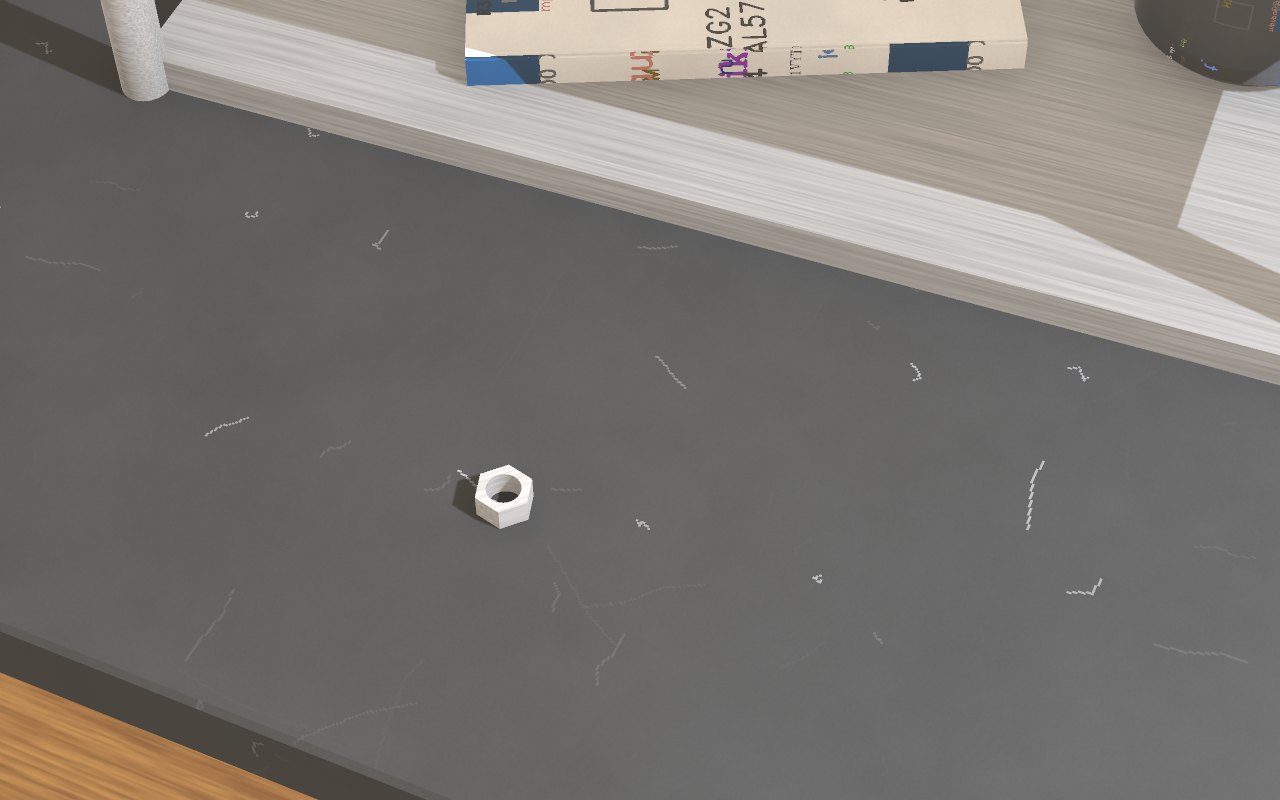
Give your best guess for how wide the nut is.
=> 1.7 centimeters
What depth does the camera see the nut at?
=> 74.5 centimeters
